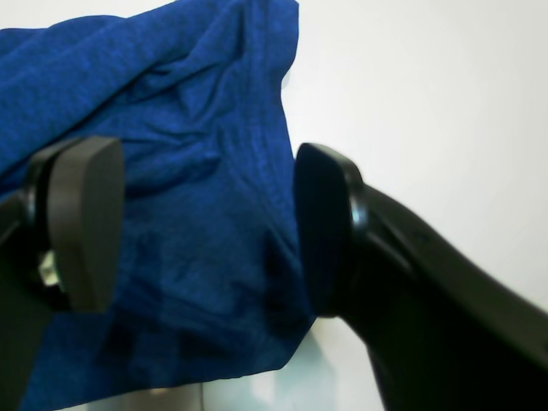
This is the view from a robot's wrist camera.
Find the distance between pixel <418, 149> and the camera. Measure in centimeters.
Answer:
23.5 centimeters
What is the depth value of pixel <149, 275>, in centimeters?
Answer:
20.1 centimeters
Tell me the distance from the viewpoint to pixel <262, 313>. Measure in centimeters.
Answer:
21.1 centimeters
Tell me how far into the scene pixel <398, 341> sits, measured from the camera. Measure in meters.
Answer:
0.076 meters
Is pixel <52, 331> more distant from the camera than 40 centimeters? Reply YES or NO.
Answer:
NO
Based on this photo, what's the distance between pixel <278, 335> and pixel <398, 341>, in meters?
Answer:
0.144 meters
